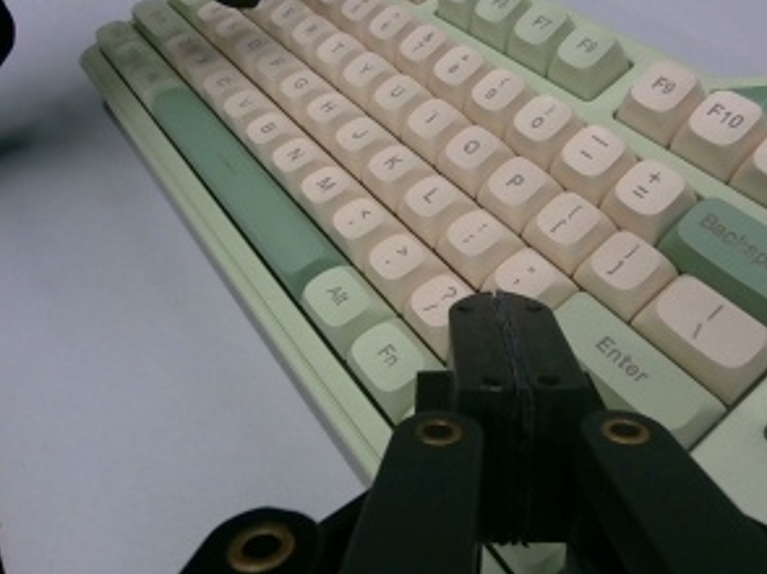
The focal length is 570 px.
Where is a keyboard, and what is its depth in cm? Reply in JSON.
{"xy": [416, 147], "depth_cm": 17.4}
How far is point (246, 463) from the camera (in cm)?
15.8
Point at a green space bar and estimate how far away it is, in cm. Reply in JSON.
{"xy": [285, 238], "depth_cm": 16.2}
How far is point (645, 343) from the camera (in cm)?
12.4
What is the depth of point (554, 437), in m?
0.075
